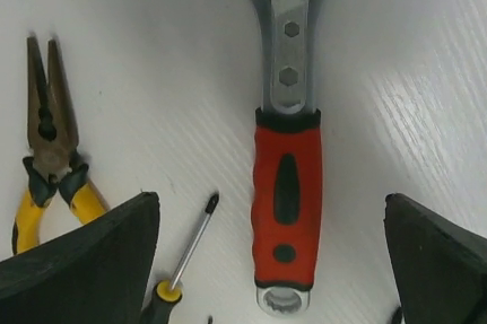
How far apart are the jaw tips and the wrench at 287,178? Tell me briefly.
60 millimetres in a straight line.

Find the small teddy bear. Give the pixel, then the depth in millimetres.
I can't answer that: there isn't a small teddy bear in the photo.

